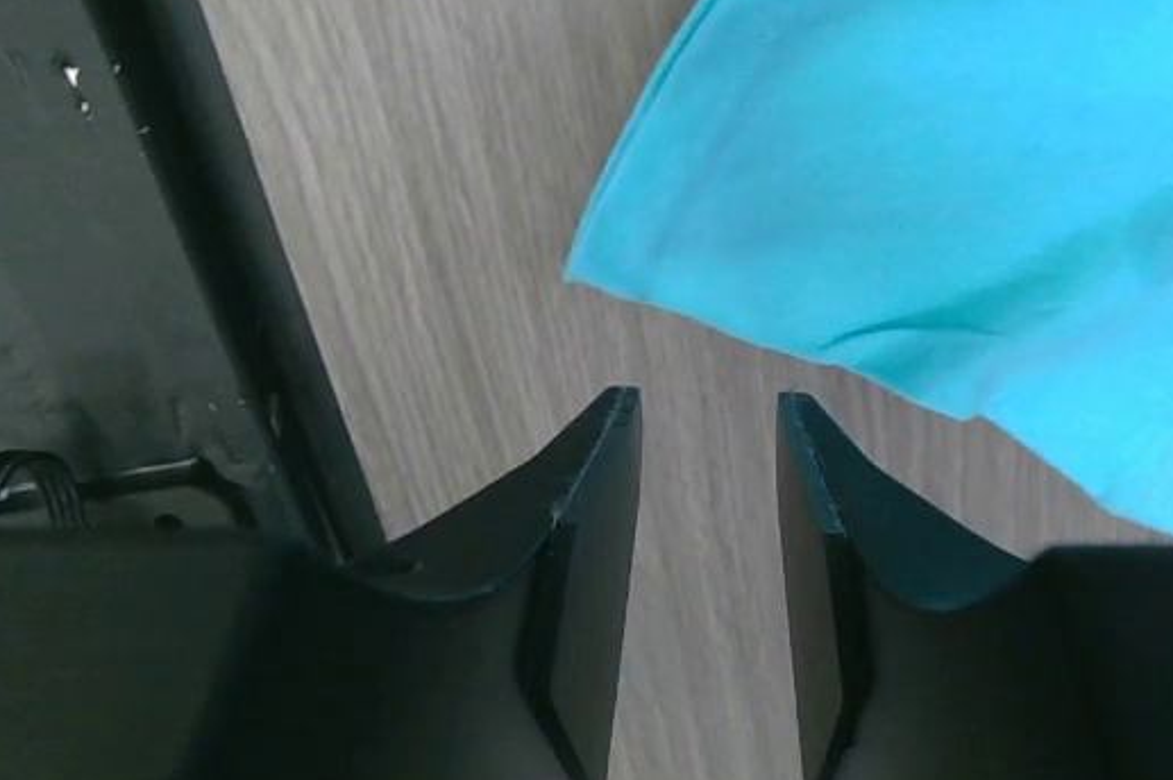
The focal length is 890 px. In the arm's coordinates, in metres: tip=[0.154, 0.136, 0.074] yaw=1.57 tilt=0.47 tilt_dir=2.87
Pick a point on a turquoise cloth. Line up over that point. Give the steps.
Turquoise cloth: pixel (1042, 125)
Spot straight below the gripper: (673, 268)
Offset right in the image ≈ 0.085 m
Offset up in the image ≈ 0.032 m
Image right, in the arm's axes = (cos(yaw), sin(yaw)) = (cos(1.57), sin(1.57)) = (0.001, 1.000)
Image up, in the arm's axes = (-sin(yaw), cos(yaw)) = (-1.000, 0.001)
Move = offset right × image right + offset up × image up = 0.085 × (0.001, 1.000) + 0.032 × (-1.000, 0.001) = (-0.032, 0.085) m
Goal = tip + move = (0.154, 0.136) + (-0.032, 0.085) = (0.122, 0.221) m
Length of the move = √((-0.032)² + 0.085²) = 0.091 m
Lined up before the move (within 0.02 m)? 0.091 ≥ 0.02, so no
